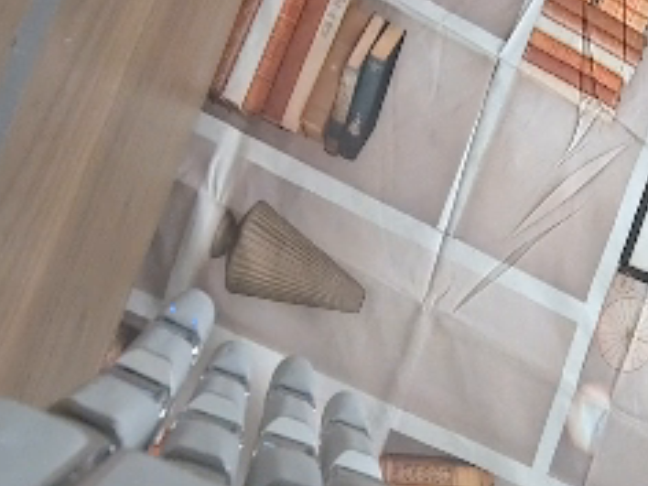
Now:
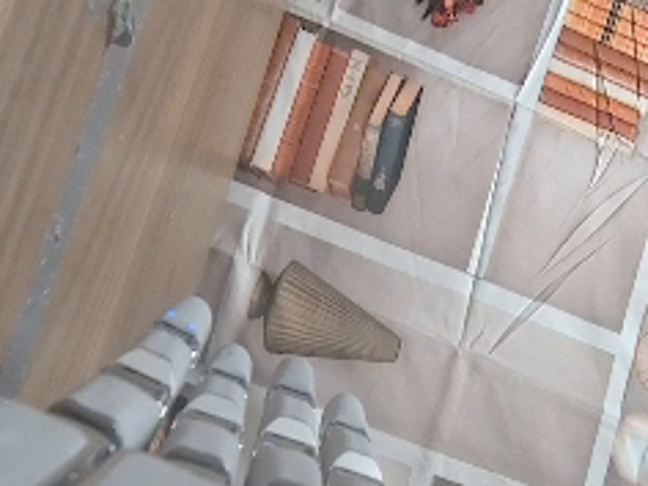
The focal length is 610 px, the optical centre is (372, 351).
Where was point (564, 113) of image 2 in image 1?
[547, 74]
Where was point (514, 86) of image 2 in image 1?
[499, 40]
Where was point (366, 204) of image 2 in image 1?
[339, 149]
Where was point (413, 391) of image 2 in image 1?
[374, 344]
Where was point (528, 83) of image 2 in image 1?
[513, 39]
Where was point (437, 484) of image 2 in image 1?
[392, 437]
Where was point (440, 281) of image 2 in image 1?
[409, 235]
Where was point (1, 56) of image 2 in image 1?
out of view
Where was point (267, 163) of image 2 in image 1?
[239, 96]
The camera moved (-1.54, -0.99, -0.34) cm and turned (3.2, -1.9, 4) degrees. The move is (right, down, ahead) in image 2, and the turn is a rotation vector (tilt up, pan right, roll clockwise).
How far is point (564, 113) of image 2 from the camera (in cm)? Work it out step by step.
Same point in image 1: (547, 74)
Lens distortion: small, but non-square pixels can throw off triangulation
Depth: about 56.6 cm
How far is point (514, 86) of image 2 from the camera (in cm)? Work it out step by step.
Same point in image 1: (499, 40)
Lens distortion: small, but non-square pixels can throw off triangulation
Depth: about 56.2 cm
